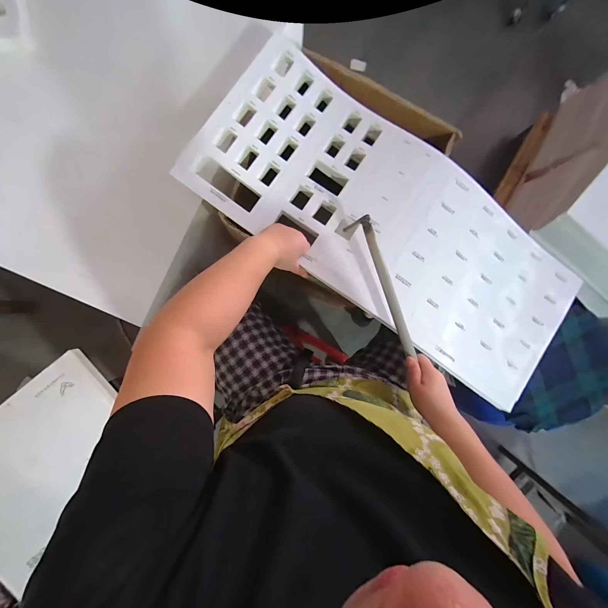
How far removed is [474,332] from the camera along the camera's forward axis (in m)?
0.564

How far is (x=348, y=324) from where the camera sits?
1.160m

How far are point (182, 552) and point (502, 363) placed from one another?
667 mm

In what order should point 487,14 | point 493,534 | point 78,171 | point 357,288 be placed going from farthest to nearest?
point 487,14 → point 78,171 → point 357,288 → point 493,534

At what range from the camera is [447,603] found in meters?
0.067

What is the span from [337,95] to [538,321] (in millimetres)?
664

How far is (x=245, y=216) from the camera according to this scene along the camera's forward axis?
51.0 centimetres

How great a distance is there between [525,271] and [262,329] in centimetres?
60.1

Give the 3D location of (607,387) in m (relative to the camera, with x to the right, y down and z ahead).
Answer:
(0.773, 0.213, 0.668)

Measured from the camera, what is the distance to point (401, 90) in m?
1.596

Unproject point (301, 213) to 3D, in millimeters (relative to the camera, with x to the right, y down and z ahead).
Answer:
(-5, -180, 524)

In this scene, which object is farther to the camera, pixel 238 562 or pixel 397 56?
pixel 397 56

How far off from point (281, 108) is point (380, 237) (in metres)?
0.329

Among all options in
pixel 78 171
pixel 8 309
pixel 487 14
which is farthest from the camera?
pixel 487 14

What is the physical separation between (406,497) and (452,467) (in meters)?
0.066

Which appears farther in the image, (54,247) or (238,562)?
(54,247)

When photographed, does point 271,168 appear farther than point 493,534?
Yes

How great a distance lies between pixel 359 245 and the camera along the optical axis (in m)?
0.517

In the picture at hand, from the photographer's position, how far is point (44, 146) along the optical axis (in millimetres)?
605

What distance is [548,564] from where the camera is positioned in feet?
0.636

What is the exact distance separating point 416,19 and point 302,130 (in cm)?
156.7

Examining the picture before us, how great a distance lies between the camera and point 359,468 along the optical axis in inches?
9.32

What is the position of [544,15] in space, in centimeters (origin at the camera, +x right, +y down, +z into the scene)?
(120.0, -144.3, 131.3)
